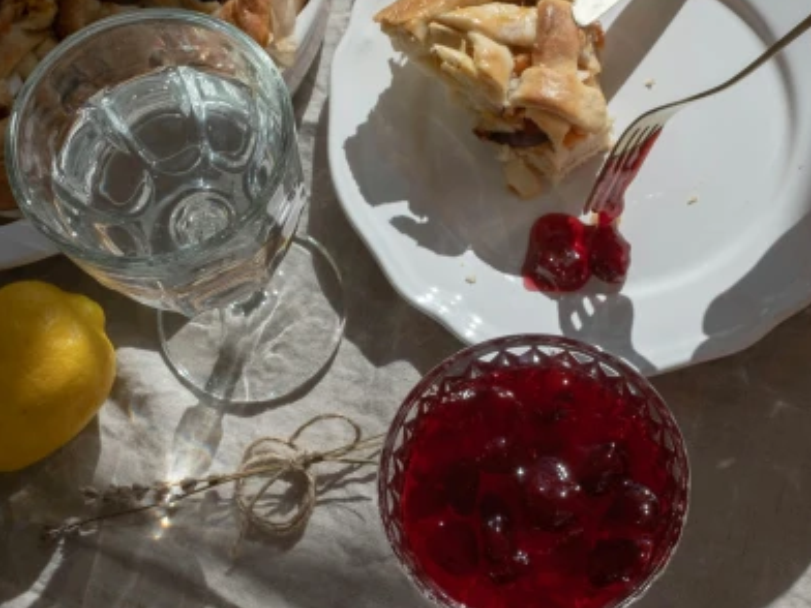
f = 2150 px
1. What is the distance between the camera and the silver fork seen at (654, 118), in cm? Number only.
90.1
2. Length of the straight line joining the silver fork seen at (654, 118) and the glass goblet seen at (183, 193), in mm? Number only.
200
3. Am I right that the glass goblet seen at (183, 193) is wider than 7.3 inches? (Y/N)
N
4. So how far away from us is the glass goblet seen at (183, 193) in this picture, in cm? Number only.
89.5
